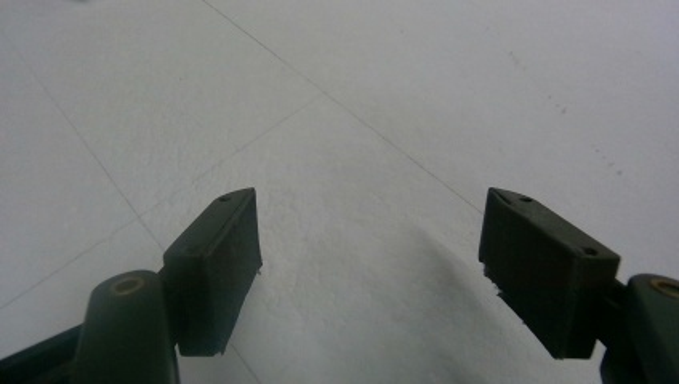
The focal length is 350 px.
> Quick one: depth of the surface at (68,149)? (in m) Tell me briefly.
About 0.146 m from the camera.
> Compute the depth of the surface at (428,165) in camera coordinates. (in m) Tell me briefly.
0.146 m or so.
> What depth does the camera see the surface at (393,240) at? (in m) Tell me briefly.
About 0.129 m.
> In this image, is the surface at (625,258) over 0.28 m away from the camera? (Y/N)
N
